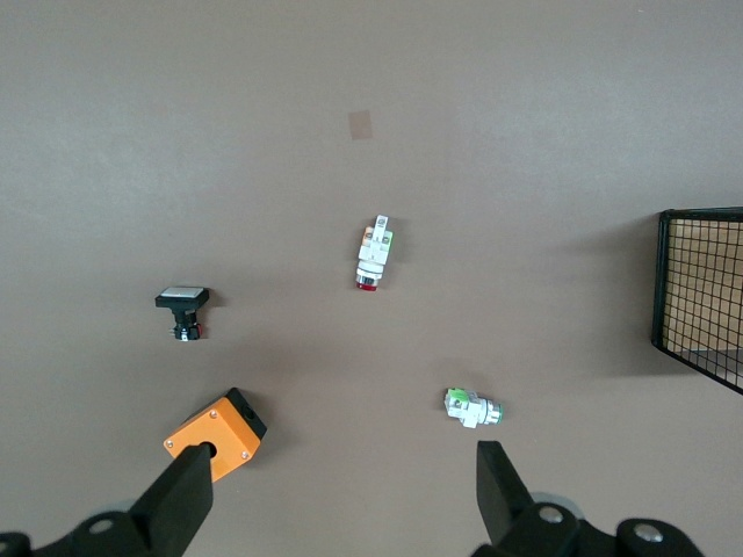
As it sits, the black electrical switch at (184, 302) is 0.036 m tall.
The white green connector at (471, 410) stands 0.037 m high.
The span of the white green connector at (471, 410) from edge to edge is 0.039 m.
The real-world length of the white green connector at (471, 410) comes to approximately 0.068 m.
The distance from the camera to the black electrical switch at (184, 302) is 0.495 m.
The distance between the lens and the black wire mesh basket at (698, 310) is 0.487 m.
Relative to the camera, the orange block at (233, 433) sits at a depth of 0.489 m.
